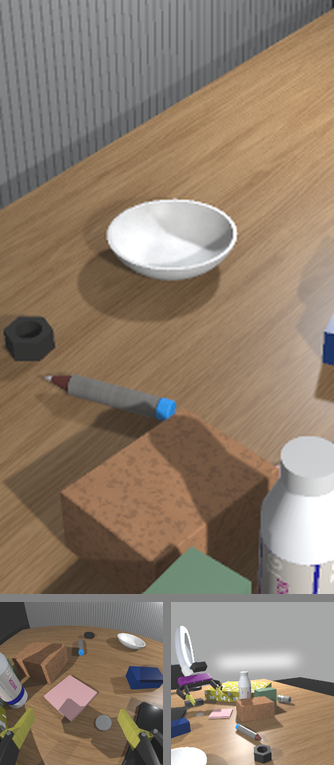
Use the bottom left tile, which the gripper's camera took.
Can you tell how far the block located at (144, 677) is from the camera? 6.3 in
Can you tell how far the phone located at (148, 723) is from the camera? 4.9 in
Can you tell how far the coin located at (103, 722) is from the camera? 5.4 in
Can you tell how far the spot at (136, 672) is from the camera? 6.7 in
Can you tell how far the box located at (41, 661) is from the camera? 6.4 in
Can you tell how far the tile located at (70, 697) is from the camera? 6.3 in
